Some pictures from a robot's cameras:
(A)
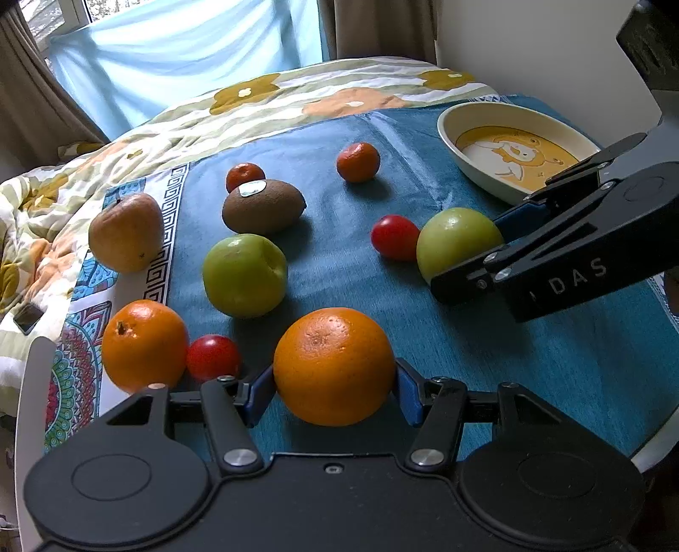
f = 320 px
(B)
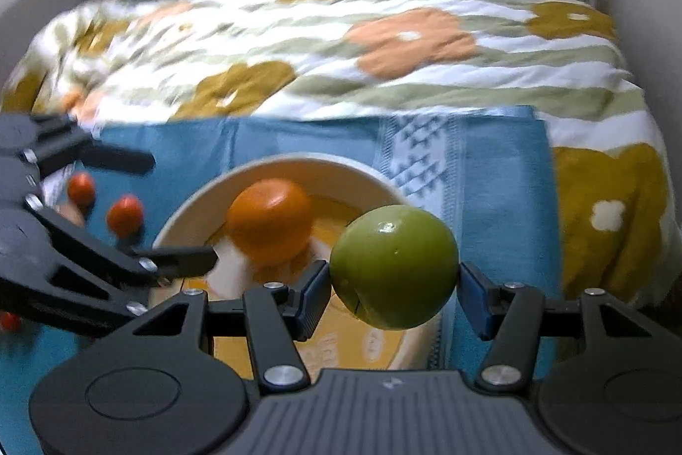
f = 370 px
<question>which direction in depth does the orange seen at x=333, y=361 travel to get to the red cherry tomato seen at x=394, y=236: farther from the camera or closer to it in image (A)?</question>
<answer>farther</answer>
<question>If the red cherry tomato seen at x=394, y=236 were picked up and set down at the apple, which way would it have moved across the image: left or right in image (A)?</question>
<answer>left</answer>
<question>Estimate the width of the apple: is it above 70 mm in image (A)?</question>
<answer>no</answer>
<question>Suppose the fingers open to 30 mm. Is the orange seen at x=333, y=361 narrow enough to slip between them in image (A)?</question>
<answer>no</answer>
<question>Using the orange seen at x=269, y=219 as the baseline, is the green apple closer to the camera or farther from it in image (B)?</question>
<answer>closer</answer>
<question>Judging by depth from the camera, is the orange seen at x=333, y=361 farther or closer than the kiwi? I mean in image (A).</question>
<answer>closer</answer>
